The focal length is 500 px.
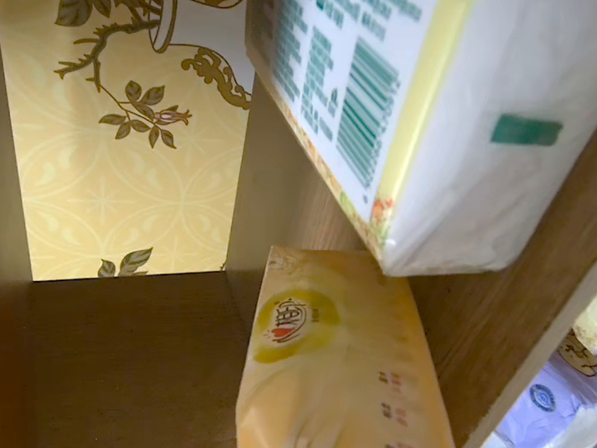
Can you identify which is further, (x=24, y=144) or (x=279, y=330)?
(x=24, y=144)

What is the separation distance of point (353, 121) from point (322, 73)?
2.4 cm

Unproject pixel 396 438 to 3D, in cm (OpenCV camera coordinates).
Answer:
(2.1, 4.2, 9.9)

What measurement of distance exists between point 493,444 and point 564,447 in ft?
0.118

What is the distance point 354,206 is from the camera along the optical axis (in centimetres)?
13.1

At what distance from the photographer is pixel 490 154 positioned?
113 millimetres

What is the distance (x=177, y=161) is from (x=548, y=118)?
54.4 cm

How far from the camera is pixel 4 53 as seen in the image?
1.589 feet

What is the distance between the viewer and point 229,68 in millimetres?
559

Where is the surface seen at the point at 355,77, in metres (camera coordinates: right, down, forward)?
(0.014, -0.032, 0.127)

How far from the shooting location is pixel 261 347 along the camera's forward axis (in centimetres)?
12.2

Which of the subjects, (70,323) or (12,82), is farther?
(12,82)

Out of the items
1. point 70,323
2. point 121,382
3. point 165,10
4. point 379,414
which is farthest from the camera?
point 165,10

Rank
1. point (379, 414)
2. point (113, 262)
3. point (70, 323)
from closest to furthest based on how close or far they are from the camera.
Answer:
point (379, 414)
point (70, 323)
point (113, 262)

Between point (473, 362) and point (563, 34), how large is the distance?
98 millimetres

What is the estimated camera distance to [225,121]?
60.3 cm

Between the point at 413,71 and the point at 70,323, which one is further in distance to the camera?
the point at 70,323

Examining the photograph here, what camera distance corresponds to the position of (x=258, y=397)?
0.107 meters

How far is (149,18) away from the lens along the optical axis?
0.501m

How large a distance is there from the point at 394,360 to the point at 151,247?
2.036ft

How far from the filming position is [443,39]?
0.331ft

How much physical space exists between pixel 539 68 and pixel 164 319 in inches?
12.11

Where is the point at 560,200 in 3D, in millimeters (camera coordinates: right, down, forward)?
(71, -5, 136)
